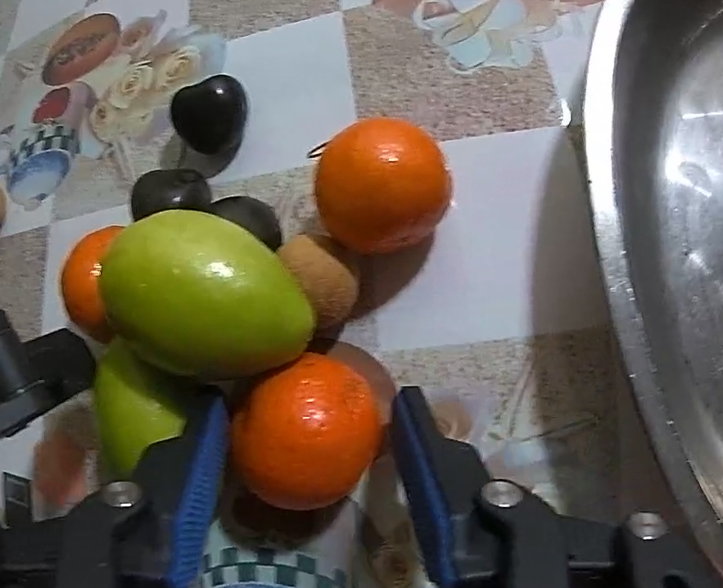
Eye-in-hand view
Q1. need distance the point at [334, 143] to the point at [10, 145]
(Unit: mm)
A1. Approx. 186 mm.

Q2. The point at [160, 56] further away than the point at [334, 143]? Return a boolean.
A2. True

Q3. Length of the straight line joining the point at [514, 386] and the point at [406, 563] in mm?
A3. Approx. 59 mm.

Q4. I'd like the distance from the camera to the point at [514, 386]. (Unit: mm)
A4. Approx. 133 mm.

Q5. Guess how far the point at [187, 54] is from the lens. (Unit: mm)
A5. Approx. 179 mm.

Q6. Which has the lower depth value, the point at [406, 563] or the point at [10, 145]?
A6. The point at [406, 563].

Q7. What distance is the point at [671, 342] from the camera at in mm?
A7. Approx. 119 mm.

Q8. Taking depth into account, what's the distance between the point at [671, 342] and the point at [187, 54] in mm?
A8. Approx. 200 mm.

